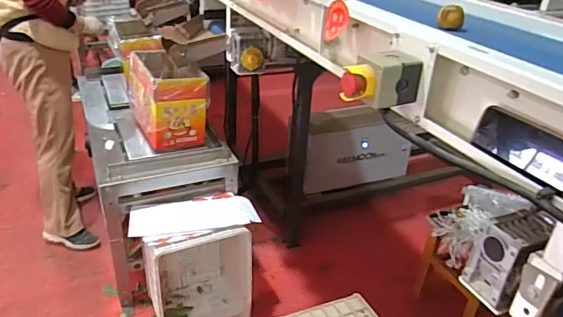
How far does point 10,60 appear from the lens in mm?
1799

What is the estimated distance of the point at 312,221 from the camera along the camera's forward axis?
2.43 meters

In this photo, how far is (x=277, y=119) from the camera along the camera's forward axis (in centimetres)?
238.6

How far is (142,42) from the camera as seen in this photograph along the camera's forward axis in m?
1.98

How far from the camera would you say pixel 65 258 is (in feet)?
7.02

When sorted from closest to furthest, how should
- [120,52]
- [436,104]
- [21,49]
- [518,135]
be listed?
[518,135] → [436,104] → [21,49] → [120,52]

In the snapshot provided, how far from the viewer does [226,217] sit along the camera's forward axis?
1.72 meters

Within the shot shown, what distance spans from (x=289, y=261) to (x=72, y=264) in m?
1.02

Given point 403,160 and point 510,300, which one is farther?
point 403,160

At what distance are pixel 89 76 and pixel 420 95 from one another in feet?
6.63

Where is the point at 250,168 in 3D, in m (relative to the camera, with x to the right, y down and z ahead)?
(-0.171, 0.054, 2.515)

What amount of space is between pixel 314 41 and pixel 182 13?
3.699 feet

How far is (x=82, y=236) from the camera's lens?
7.251 ft

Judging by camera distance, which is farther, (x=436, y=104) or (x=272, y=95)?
(x=272, y=95)

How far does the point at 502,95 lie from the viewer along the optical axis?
67.2 cm

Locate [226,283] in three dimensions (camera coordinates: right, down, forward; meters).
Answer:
(-0.243, 0.547, 2.028)

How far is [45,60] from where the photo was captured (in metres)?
1.81

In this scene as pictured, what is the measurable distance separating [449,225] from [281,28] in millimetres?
1057

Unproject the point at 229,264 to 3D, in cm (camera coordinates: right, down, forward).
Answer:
(-21.8, 44.1, 193.3)

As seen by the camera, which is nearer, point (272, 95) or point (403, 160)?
point (272, 95)

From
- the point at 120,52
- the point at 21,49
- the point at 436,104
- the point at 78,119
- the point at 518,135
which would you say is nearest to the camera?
the point at 518,135

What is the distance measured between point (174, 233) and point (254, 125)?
886 millimetres

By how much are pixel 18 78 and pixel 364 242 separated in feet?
5.36
